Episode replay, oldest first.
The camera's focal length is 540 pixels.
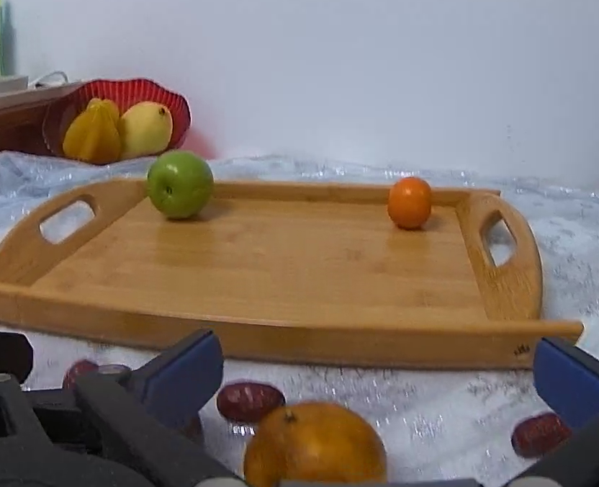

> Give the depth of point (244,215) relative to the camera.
466 mm
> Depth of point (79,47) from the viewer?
853 mm
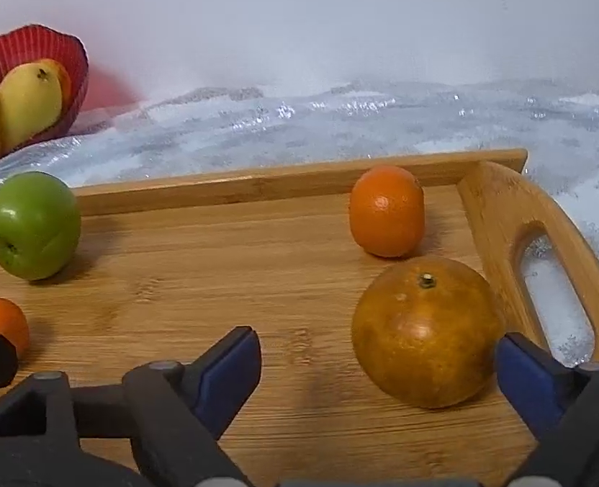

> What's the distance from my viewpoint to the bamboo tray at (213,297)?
252 mm
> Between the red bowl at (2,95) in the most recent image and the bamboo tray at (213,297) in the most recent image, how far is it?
370 mm
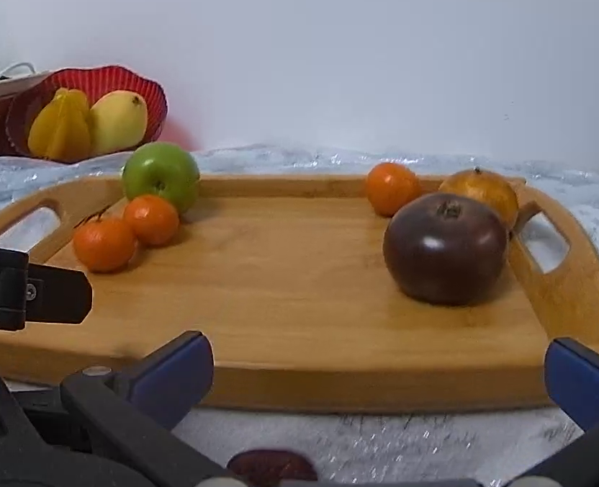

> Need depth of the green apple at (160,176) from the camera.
365 mm
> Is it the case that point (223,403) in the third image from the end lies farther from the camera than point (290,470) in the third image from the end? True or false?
true
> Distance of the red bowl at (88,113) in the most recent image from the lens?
586 mm
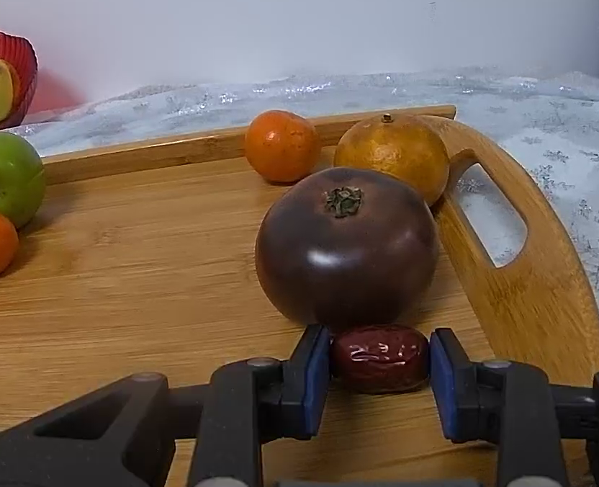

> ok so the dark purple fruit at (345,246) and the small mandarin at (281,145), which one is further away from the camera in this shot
the small mandarin
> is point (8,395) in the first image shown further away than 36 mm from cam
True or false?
true
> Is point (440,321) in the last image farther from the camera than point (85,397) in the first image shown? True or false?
true
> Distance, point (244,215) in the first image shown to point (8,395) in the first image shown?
388 mm
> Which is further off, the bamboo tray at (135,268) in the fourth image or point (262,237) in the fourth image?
the bamboo tray at (135,268) in the fourth image
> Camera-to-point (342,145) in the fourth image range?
247 mm
